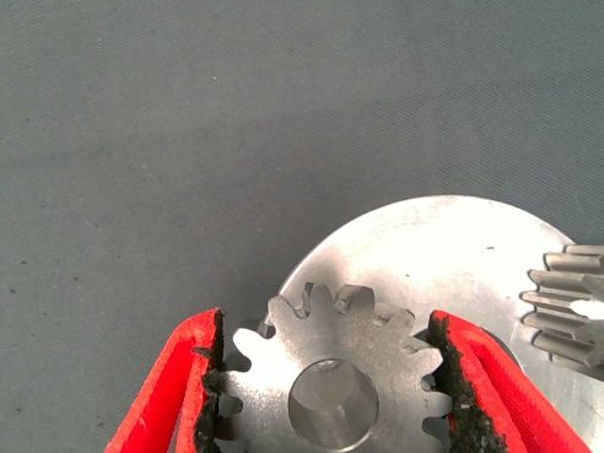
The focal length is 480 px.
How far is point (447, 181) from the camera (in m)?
0.177
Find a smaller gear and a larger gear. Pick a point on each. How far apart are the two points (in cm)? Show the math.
Smaller gear: at (599, 297), depth ≈ 14.4 cm
Larger gear: at (329, 406), depth ≈ 8.8 cm
Gap in the image plane ≈ 8.8 cm
Depth gap = 14.4 − 8.8 = 5.6 cm
Total distance = √(gap in the image plane² + depth gap²) = √(8.8² + 5.6²) = 10.4 cm
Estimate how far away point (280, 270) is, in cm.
16.9
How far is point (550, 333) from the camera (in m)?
0.161
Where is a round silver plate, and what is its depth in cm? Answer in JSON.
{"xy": [458, 254], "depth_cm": 17.0}
